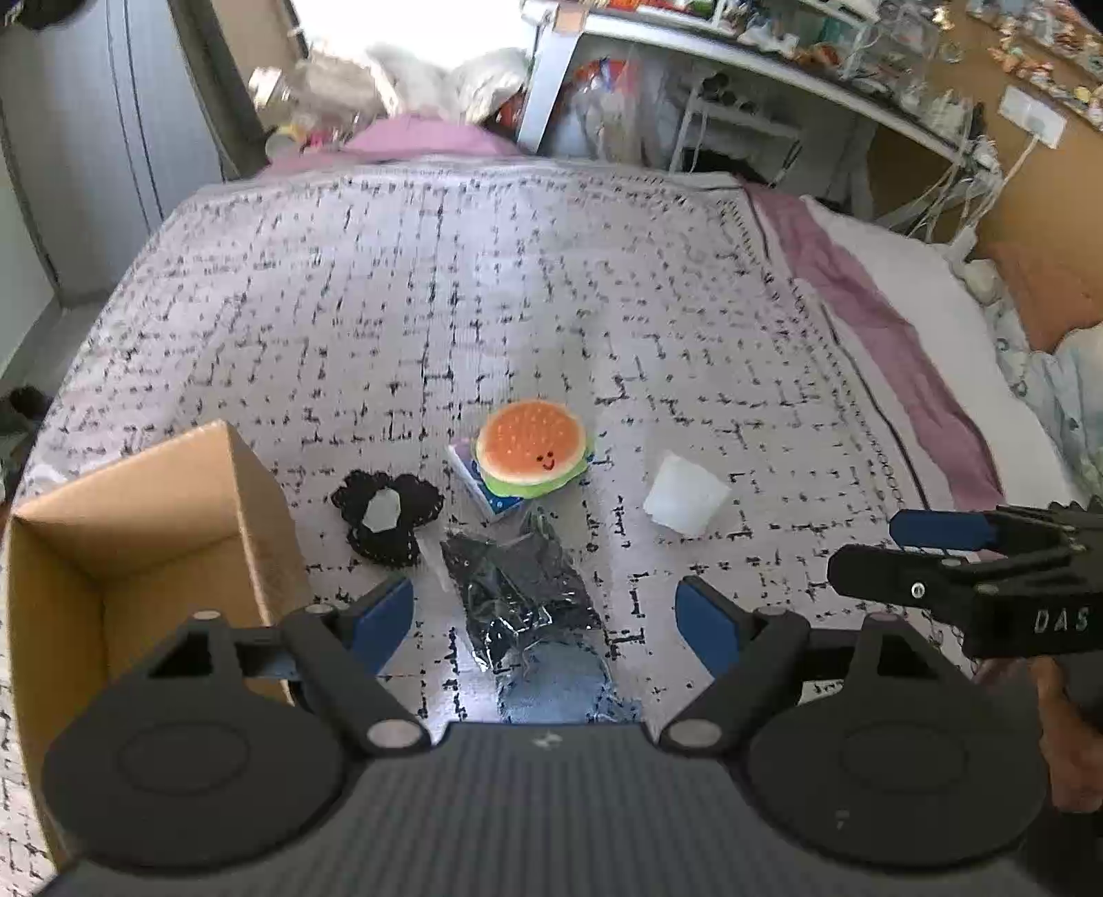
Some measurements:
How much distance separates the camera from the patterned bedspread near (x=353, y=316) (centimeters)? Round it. That's 39 centimeters.
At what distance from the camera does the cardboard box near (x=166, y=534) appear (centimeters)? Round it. Around 23 centimeters.
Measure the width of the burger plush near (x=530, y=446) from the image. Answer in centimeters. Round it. 6 centimeters, roughly.
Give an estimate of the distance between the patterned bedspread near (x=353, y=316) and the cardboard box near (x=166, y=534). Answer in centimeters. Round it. approx 23 centimeters
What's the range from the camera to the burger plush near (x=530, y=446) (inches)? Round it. Estimated at 10 inches.
